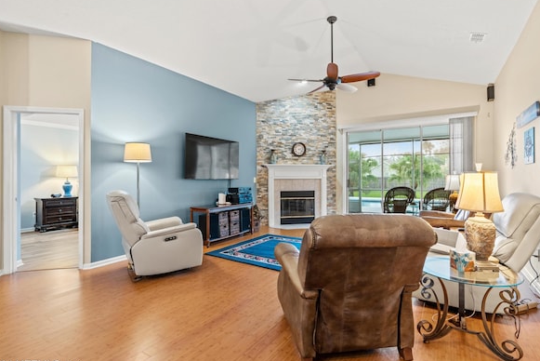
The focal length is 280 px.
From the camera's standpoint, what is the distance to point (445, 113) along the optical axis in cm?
583

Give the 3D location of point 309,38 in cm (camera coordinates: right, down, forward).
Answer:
(64, -225, 455)

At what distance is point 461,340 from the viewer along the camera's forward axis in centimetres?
206

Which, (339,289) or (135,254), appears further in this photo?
(135,254)

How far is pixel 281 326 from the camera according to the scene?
7.52 feet

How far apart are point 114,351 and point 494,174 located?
305 cm

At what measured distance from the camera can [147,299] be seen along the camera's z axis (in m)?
2.85

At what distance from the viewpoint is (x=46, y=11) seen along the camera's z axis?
321cm

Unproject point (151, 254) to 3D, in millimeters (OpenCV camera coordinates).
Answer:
(-1358, 853, 3303)

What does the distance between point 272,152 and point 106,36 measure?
4101 millimetres

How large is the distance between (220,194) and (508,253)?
4.47 metres

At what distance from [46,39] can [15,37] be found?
0.34m

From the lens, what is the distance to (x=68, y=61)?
3784 mm

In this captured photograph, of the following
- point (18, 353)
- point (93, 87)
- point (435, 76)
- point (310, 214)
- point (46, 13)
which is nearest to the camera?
point (18, 353)

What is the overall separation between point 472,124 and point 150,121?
6.09 meters

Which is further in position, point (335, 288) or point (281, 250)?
point (281, 250)

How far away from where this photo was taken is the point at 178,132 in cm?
513

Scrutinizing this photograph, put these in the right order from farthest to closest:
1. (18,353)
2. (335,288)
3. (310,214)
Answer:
(310,214)
(18,353)
(335,288)

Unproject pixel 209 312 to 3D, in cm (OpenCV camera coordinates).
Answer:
(-54, 119, 256)

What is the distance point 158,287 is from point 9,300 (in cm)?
136

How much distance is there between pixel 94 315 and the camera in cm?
251

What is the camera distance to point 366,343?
1.76 metres

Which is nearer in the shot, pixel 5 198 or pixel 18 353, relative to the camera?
pixel 18 353
